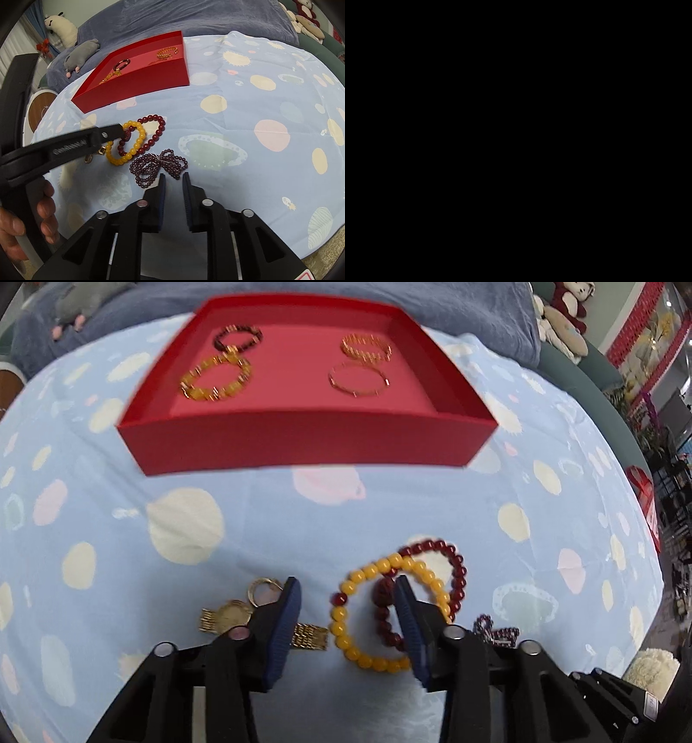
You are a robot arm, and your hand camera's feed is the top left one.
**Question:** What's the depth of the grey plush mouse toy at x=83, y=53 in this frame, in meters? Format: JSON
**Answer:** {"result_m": 0.789}

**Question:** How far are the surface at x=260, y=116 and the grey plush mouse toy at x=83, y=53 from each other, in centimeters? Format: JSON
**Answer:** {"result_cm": 139.6}

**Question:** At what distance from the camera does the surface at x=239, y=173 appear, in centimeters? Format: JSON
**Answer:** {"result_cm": 11.4}

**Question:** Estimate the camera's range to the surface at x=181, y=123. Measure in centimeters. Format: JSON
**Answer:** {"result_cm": 16.1}

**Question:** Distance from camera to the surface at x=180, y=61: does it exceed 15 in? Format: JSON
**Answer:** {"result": false}

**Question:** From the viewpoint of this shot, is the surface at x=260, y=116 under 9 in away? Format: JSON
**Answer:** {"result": true}

